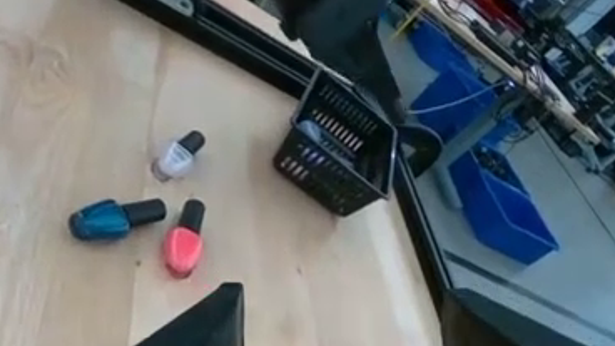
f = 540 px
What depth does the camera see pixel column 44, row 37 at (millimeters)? 412 millimeters.
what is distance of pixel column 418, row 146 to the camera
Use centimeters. 70.8 centimeters, roughly.
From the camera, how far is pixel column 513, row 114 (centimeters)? I'd say 319.2 centimeters.
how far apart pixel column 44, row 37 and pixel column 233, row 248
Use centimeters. 21.8 centimeters
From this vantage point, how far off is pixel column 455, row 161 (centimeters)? Depth: 322.9 centimeters.
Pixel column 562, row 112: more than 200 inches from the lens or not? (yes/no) No.
